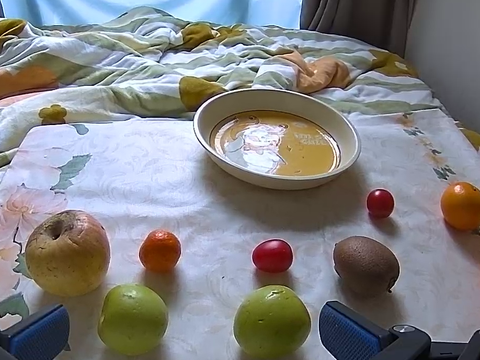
After flipping this image so left swaps with right, is the kiwi on the left or right?
Answer:
left
To stack the kiwi on top of the green apple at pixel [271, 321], which way across the picture must the kiwi be moved, left or right?
Answer:
left
